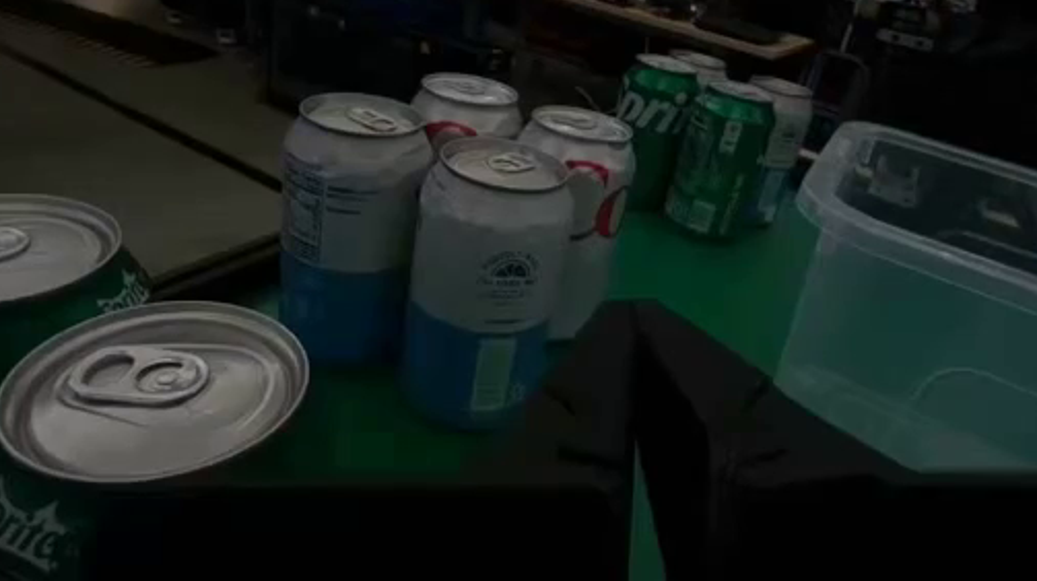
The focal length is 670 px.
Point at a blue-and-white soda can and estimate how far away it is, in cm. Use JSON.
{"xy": [359, 157], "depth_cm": 29.0}
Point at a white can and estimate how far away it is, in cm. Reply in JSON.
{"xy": [574, 134], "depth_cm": 34.2}
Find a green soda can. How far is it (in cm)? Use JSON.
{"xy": [662, 87], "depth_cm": 54.7}
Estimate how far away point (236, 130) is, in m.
2.688
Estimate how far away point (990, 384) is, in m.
0.211
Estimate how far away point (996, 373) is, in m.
0.212
